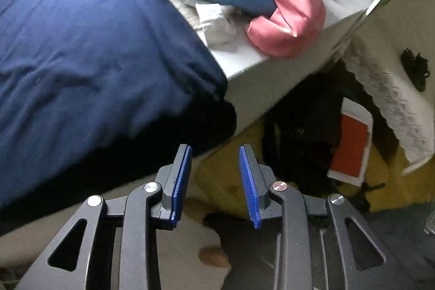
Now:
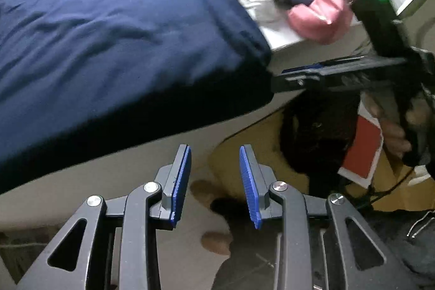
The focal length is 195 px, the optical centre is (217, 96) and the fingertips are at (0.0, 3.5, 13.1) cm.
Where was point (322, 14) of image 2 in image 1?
[286, 26]
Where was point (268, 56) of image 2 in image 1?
[222, 87]
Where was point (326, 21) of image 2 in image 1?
[291, 33]
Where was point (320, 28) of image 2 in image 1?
[285, 42]
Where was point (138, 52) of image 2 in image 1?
[79, 103]
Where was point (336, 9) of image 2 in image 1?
[302, 17]
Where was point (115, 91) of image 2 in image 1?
[61, 148]
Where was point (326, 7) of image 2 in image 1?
[290, 16]
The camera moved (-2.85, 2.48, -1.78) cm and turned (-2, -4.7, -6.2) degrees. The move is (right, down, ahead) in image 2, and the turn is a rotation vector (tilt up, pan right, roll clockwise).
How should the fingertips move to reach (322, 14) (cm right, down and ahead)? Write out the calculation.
Match in image 1: (286, 26)
Lens distortion: too large to triangulate
Estimated depth ≈ 17.2 cm
Right of the camera ≈ 11.1 cm
Down from the camera ≈ -8.7 cm
From the fingertips = (right, down, depth) - fingertips = (11.1, -8.7, 17.2) - (0.0, 3.5, 13.1) = (11.1, -12.2, 4.1) cm
Between the fingers? no
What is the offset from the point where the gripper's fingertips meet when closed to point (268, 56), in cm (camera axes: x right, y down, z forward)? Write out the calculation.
Match in image 1: (222, 87)
Lens distortion: small
Corrected for the turn = (222, 87) rotated by (2, 4.7, 6.2) degrees = (239, 82)
Shift in x = 239 - 268 = -29 px
Pixels from centre = 239 - 217 = 22 px
Depth = (focal length · move right - pixels from centre · move ahead) / shift = (195 · (-2.85) - 22 · (-1.78)) / (-29) = (-555.75 - (-39.16)) / (-29) = -516.59 / (-29) = 17.8 cm
Right of the camera ≈ 4.8 cm
Down from the camera ≈ -3.8 cm
From the fingertips = (right, down, depth) - fingertips = (4.8, -3.8, 17.8) - (0.0, 3.5, 13.1) = (4.8, -7.3, 4.7) cm
Between the fingers? no
